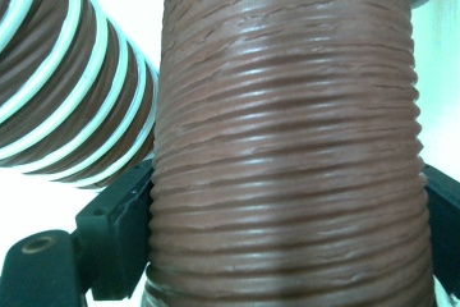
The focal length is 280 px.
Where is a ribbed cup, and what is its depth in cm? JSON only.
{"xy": [286, 159], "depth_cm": 5.3}
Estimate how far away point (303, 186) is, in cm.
5.3
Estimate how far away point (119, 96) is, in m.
0.119
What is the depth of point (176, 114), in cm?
6.6
